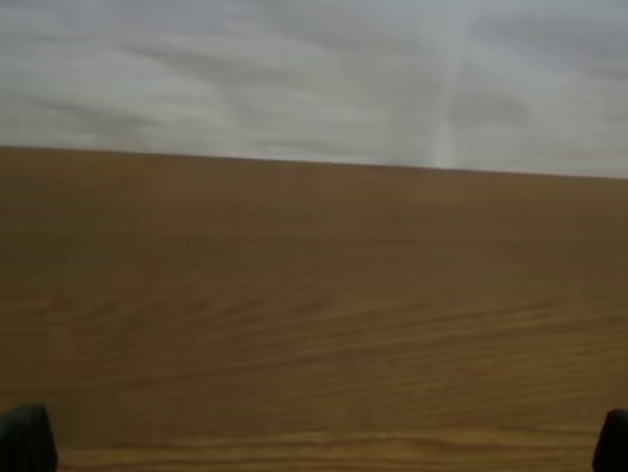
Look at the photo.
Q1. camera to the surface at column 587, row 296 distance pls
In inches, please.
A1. Approx. 18.3 inches.

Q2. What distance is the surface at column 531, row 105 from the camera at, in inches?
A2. Approx. 25.3 inches.

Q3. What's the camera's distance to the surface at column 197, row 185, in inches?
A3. Approx. 22.1 inches.

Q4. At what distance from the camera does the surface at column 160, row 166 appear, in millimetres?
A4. Approx. 587 millimetres.

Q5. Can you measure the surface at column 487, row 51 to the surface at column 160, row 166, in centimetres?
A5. Approx. 36.9 centimetres.

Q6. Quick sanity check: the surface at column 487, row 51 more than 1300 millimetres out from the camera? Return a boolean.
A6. False

